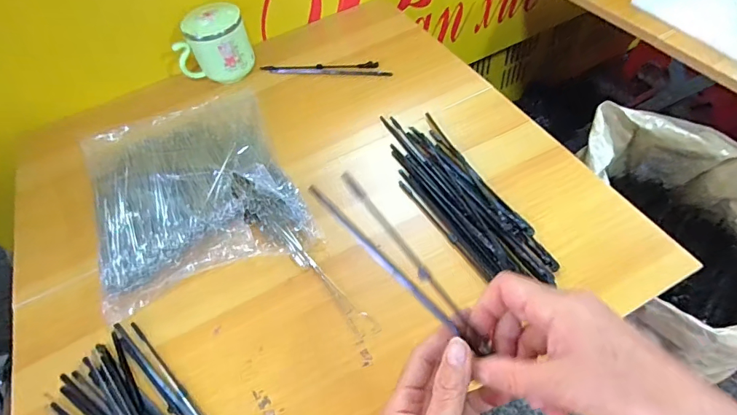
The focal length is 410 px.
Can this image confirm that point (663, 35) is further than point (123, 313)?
Yes

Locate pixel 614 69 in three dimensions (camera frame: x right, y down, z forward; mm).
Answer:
(613, -343, 1027)

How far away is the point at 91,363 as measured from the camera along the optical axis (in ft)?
1.223

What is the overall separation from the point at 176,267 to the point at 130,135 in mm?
215

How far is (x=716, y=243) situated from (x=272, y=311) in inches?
25.97

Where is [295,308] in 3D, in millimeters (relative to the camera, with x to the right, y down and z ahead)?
(-69, 94, 385)

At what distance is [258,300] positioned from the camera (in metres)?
0.392

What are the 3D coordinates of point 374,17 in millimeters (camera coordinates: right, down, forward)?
(10, -299, 650)

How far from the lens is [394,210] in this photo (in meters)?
0.440

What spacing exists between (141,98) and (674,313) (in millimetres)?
722

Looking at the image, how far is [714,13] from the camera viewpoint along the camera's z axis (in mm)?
636

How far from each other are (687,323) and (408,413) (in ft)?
1.194

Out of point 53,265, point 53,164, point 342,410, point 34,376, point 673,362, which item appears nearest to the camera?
point 673,362

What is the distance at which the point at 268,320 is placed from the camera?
381 millimetres

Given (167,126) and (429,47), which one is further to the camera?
(429,47)

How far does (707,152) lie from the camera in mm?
599

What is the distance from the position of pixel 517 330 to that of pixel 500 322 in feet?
0.037

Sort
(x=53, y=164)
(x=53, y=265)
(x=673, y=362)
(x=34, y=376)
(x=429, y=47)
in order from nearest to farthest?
(x=673, y=362) → (x=34, y=376) → (x=53, y=265) → (x=53, y=164) → (x=429, y=47)

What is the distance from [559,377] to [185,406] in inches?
11.50

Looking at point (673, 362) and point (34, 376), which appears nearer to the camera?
point (673, 362)

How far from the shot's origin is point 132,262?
0.407 meters

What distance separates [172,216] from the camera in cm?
42.7

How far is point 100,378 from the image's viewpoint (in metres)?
0.364
